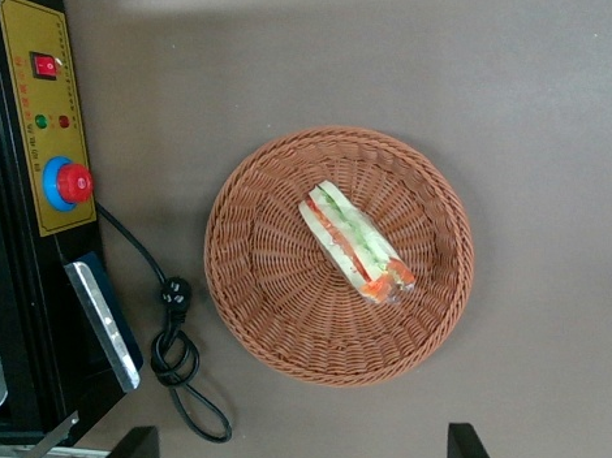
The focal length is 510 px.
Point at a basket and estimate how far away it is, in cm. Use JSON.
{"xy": [287, 303], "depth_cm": 60.5}
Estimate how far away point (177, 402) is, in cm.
64.2
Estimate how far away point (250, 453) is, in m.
0.663
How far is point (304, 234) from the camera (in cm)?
58.6
